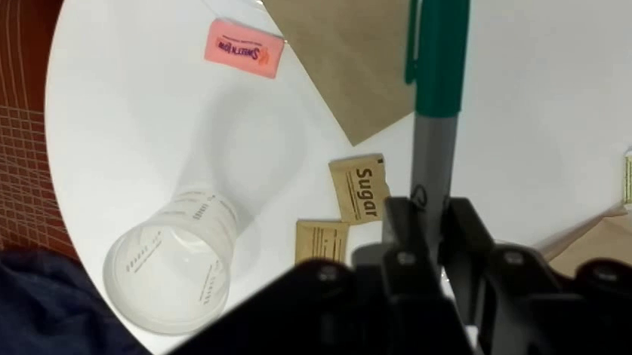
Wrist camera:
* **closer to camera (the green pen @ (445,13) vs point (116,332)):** green pen @ (445,13)
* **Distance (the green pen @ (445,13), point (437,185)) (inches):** 1.8
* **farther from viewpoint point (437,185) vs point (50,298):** point (50,298)
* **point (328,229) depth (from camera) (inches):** 19.5
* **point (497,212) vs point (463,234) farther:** point (497,212)
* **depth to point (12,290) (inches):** 30.6
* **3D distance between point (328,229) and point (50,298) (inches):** 19.1
